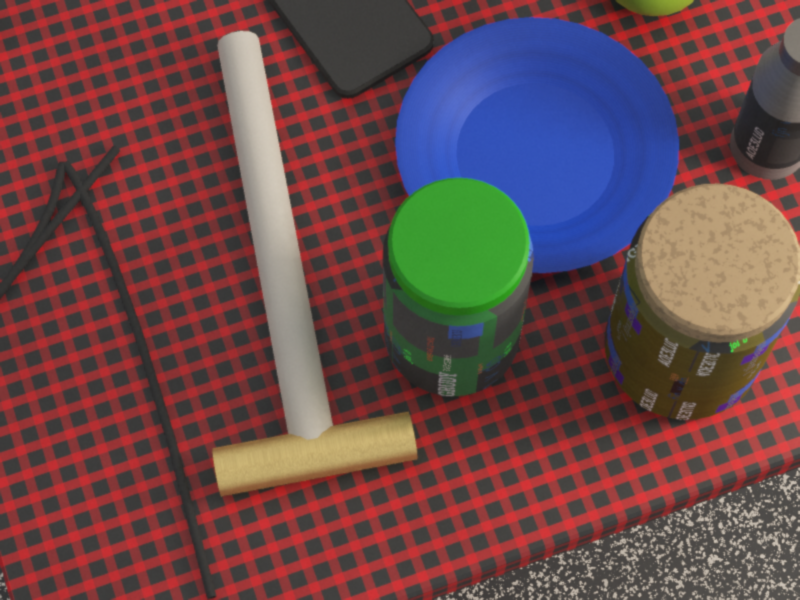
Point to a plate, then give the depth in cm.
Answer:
[545,133], 111.0 cm

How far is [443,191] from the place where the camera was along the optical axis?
0.948m

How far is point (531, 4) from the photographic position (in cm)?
114.7

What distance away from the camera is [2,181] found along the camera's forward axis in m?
1.103

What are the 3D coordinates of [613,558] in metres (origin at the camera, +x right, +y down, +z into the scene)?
(0.211, 0.255, 1.835)

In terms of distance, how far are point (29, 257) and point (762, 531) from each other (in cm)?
99.0

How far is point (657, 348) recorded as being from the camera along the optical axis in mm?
963

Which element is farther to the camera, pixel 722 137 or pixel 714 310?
pixel 722 137

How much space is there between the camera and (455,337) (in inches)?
37.74

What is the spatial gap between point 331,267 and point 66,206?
16.0 cm

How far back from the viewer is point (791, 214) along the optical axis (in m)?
1.096

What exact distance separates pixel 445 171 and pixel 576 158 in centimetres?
7.9

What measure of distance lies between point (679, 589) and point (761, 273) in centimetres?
94.2

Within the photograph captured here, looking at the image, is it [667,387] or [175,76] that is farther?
[175,76]

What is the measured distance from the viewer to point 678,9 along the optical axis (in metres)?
1.118

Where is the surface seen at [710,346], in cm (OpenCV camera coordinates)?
(15.7, 2.3, 93.9)

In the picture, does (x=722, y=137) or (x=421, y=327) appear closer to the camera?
(x=421, y=327)

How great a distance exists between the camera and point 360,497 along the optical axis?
1033 mm
